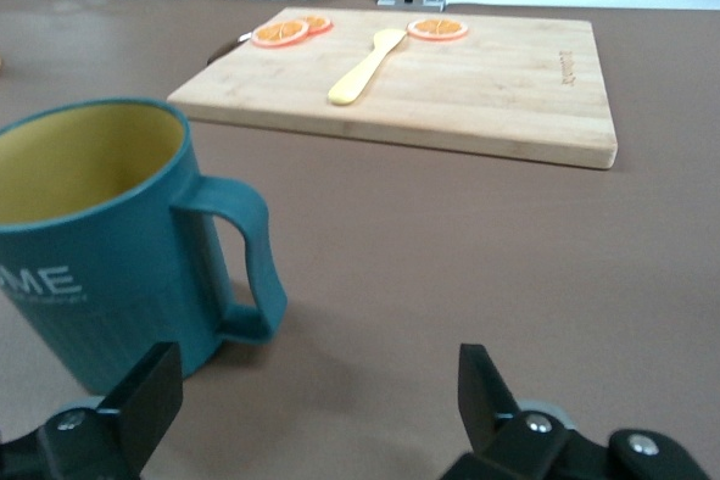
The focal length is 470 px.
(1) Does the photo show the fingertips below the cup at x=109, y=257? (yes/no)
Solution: yes
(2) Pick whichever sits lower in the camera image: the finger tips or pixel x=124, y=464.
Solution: pixel x=124, y=464
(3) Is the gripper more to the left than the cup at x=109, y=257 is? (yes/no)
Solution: no
